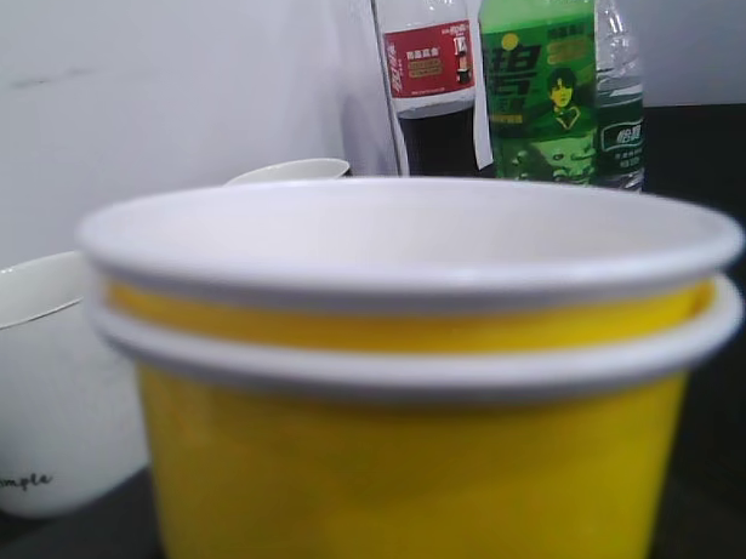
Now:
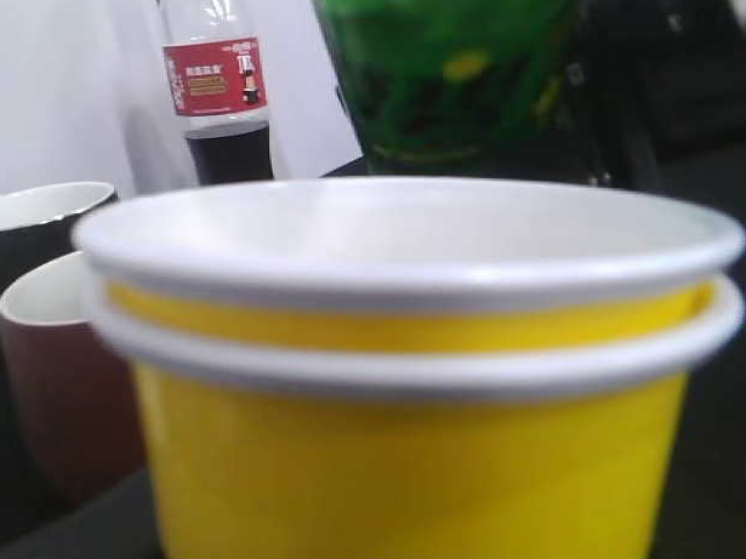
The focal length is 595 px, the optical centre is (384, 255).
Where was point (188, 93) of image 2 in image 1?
[407, 76]
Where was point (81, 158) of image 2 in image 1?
[305, 140]
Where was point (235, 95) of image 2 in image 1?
[450, 75]
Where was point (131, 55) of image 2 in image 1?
[348, 45]
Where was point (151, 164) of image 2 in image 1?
[359, 146]
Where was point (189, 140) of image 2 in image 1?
[402, 120]
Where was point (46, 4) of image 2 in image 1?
[284, 1]
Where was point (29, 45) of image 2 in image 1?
[270, 39]
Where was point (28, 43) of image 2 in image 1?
[269, 37]
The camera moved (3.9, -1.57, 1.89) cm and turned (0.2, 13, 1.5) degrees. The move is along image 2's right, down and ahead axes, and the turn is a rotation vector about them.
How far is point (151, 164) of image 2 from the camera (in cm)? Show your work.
Match in image 1: (359, 146)
Lens distortion: small
Corrected for the turn = (359, 146) rotated by (-0.2, -13, -1.5) degrees = (217, 147)
Disparity in x = 217 − 151 = 66 px
Pixels from centre = 217 − 384 = -167 px
Depth = (focal length × move right − pixels from centre × move ahead) / disparity = (595 × 3.9 − (-167) × 1.89) / 66 = (2320.5 − (-315.63)) / 66 = 2636.13 / 66 = 39.9 cm
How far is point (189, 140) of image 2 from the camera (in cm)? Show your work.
Match in image 1: (402, 120)
Lens distortion: small
Corrected for the turn = (402, 120) rotated by (-0.2, -13, -1.5) degrees = (262, 121)
Disparity in x = 262 − 189 = 73 px
Pixels from centre = 262 − 384 = -122 px
Depth = (focal length × move right − pixels from centre × move ahead) / disparity = (595 × 3.9 − (-122) × 1.89) / 73 = (2320.5 − (-230.58)) / 73 = 2551.08 / 73 = 34.9 cm
